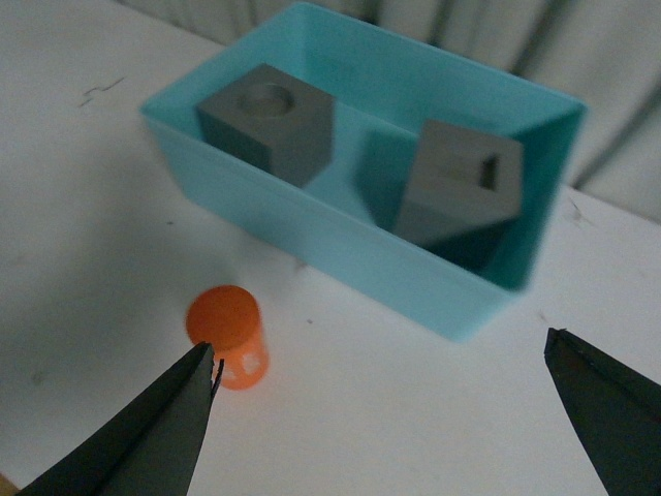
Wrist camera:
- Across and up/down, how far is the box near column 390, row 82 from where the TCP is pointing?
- Right: 5.6 cm, then up: 0.8 cm
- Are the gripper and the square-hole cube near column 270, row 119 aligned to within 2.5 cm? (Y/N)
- N
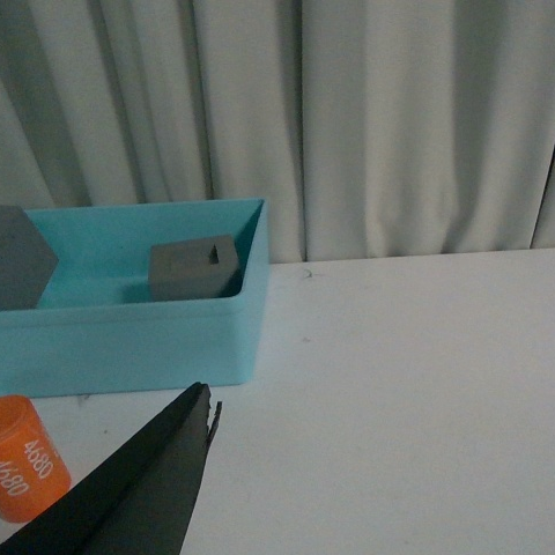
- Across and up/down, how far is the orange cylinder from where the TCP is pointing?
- Left: 22.0 cm, then down: 18.6 cm
